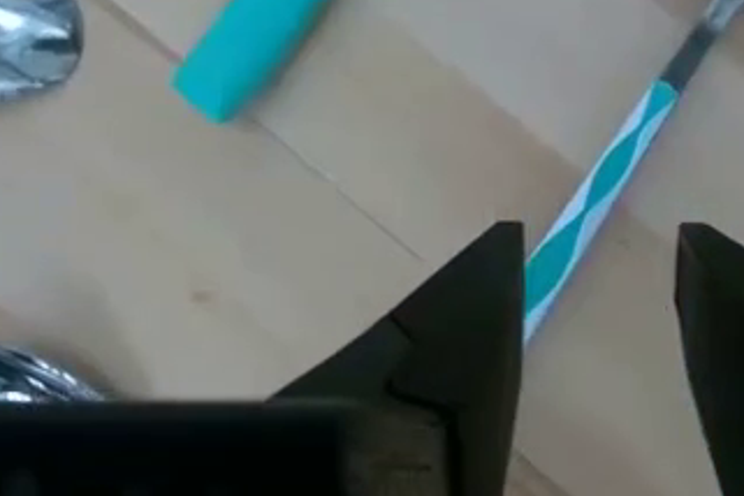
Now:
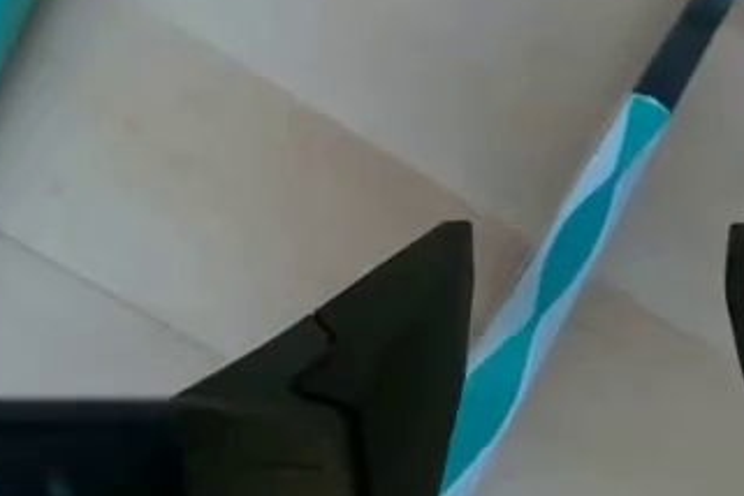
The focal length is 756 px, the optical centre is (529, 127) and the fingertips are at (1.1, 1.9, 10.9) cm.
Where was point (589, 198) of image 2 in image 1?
[624, 140]
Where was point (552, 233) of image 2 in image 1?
[600, 160]
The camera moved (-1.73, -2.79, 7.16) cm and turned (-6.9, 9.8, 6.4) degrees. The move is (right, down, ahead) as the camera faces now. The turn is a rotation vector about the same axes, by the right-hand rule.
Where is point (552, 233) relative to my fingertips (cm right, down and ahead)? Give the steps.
In image 1: (600, 160)
Lens distortion: small
With the camera's turn undone = (600, 160) rotated by (6.9, -9.8, -6.4) degrees = (469, 68)
Shift in y = 68 - 233 = -165 px
Pixels from centre = 68 - 127 = -59 px
Depth = (focal length * move down - pixels from centre * move ahead) / shift = (756 * (-2.79) - (-59) * 7.16) / (-165) = (-2109.24 - (-422.44)) / (-165) = -1686.8 / (-165) = 10.2 cm
Right of the camera = (x - centre x) * depth / focal length = (552 - 529) * 10.2 / 756 = 0.3 cm
Down from the camera = (y - centre y) * depth / focal length = (233 - 127) * 10.2 / 756 = 1.4 cm
Offset = (right, down, depth) - fingertips = (0.3, 1.4, 10.2) - (1.1, 1.9, 10.9) = (-0.8, -0.5, -0.7) cm
Would closing now pinch that exact spot? yes
